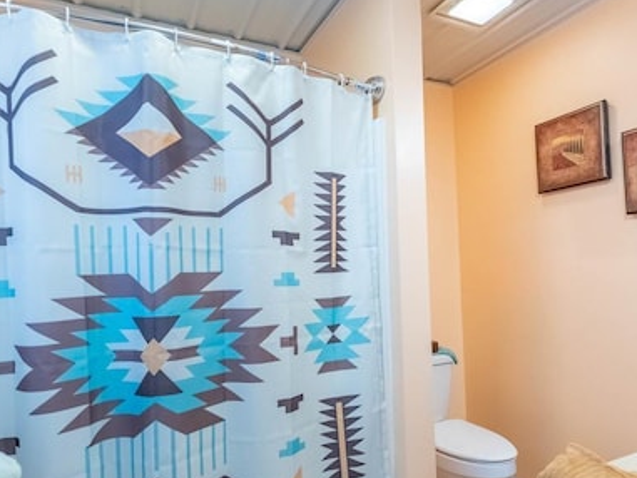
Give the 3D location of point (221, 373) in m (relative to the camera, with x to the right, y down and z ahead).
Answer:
(-0.29, 0.40, 1.25)

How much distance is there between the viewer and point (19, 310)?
106 centimetres

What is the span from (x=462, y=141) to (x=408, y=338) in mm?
1496

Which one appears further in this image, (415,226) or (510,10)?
(510,10)

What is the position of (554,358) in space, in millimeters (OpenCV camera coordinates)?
(1124, 573, 1956)

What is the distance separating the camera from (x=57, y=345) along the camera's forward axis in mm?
1072

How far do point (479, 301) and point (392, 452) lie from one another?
1176mm

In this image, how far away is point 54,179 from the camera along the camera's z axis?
1109 millimetres

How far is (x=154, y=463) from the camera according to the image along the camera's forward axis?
3.74 ft

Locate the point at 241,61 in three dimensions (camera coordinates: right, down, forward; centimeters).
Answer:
(-24, -55, 138)

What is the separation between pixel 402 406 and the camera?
1.44 m

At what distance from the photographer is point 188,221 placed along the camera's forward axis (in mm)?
1249

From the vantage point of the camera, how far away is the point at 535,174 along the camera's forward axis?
2088 mm

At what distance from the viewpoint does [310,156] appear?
58.0 inches

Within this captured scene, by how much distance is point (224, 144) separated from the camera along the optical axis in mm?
1320

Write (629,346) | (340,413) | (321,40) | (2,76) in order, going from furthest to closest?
(321,40) → (629,346) → (340,413) → (2,76)

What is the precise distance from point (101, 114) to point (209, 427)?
923mm

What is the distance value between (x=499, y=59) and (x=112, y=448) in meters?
2.42

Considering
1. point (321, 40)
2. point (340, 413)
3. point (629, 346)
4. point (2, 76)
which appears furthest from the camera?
point (321, 40)

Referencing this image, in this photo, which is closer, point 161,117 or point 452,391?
point 161,117

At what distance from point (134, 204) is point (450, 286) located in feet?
6.03

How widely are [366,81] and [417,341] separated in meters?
0.99
